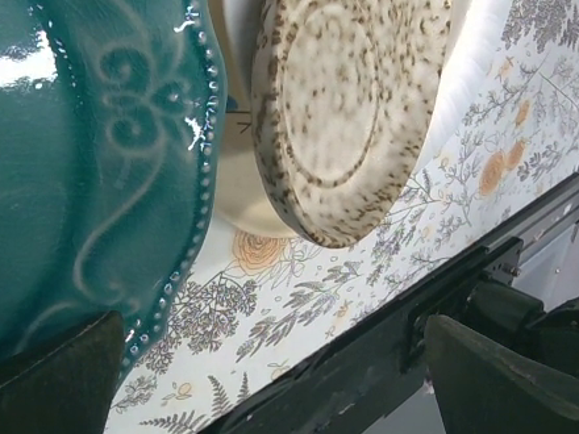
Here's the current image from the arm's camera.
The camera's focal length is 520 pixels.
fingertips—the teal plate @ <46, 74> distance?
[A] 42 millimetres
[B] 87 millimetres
[B]

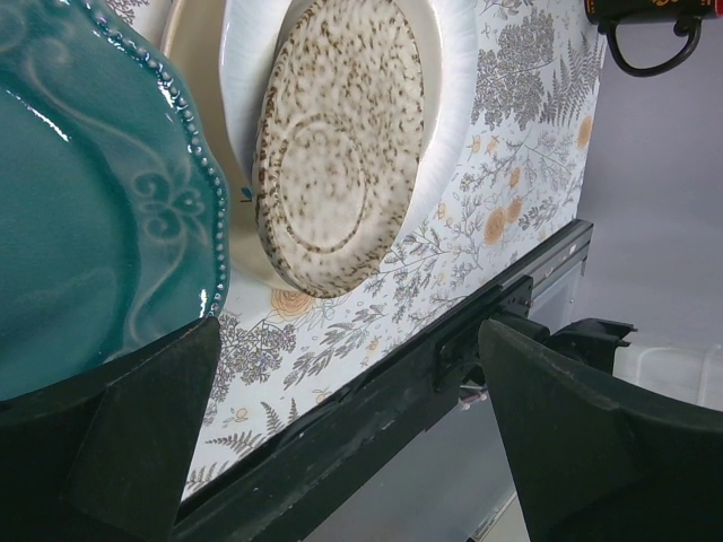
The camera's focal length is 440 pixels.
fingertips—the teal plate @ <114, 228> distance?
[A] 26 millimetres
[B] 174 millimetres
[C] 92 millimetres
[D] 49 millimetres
[C]

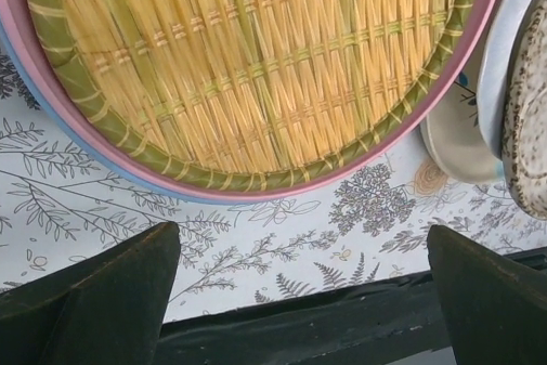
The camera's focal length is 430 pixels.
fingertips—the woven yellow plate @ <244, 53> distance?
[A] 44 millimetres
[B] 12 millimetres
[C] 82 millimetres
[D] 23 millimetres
[C]

